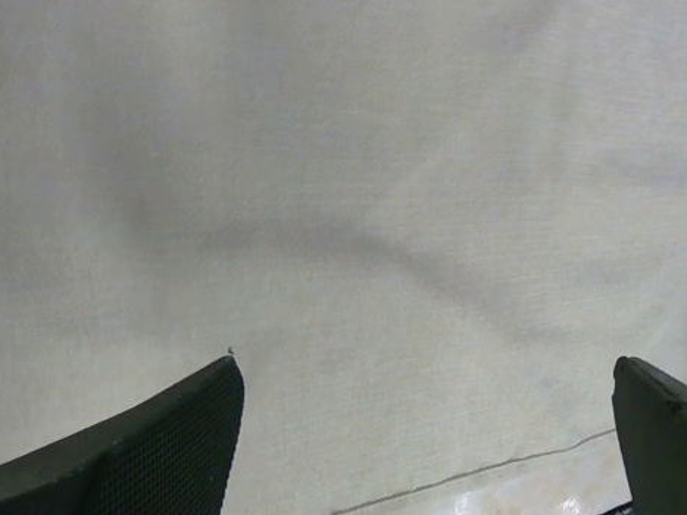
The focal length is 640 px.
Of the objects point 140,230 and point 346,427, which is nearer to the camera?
point 140,230

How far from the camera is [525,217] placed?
0.276 metres

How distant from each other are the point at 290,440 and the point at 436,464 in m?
0.080

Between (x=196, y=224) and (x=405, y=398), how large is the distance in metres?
0.118

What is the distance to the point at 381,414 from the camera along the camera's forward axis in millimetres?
268

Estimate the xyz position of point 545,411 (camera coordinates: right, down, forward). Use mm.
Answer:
(105, 80, 318)

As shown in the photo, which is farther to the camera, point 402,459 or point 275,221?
point 402,459

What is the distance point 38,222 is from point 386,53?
0.123 m

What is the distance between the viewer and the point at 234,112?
20.9cm

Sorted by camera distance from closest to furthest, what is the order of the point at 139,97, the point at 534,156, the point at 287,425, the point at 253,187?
the point at 139,97 < the point at 253,187 < the point at 287,425 < the point at 534,156

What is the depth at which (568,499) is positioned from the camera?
0.350 metres

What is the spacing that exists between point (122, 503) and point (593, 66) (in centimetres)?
25.7

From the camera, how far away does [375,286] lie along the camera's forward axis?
0.819ft

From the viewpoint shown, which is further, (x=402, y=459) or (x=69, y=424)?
(x=402, y=459)

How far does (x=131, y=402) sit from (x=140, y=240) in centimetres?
5.5

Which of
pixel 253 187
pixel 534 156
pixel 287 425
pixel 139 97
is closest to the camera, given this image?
pixel 139 97

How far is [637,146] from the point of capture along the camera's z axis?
298 mm

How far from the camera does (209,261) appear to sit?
21.7 centimetres

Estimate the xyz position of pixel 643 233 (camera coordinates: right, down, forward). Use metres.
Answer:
(0.158, -0.013, 0.318)

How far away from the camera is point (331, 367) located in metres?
0.250

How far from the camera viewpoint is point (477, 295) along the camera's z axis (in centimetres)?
27.5

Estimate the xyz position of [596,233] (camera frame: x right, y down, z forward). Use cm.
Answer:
(12.4, -1.2, 30.1)

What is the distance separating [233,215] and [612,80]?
0.597 ft
